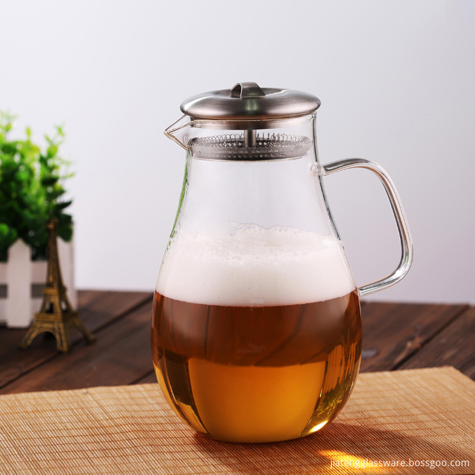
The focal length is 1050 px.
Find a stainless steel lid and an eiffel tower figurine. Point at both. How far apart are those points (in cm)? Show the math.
Stainless steel lid: at (250, 104), depth ≈ 67.6 cm
Eiffel tower figurine: at (55, 303), depth ≈ 103.9 cm
Gap across the image ≈ 24.1 cm
Depth gap = 103.9 − 67.6 = 36.3 cm
Distance = √(gap across the image² + depth gap²) = √(24.1² + 36.3²) = 43.6 cm
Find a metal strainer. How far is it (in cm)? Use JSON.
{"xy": [249, 146], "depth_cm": 69.6}
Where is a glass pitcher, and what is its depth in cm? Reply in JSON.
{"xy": [258, 272], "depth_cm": 68.8}
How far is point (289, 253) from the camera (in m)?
0.70
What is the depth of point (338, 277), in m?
0.72
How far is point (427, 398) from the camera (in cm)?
82.1
